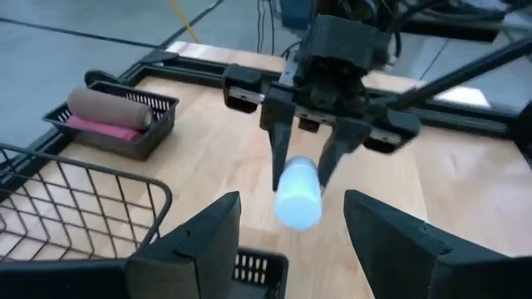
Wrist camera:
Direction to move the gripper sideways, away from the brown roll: right.
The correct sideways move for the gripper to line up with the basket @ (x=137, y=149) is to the left.
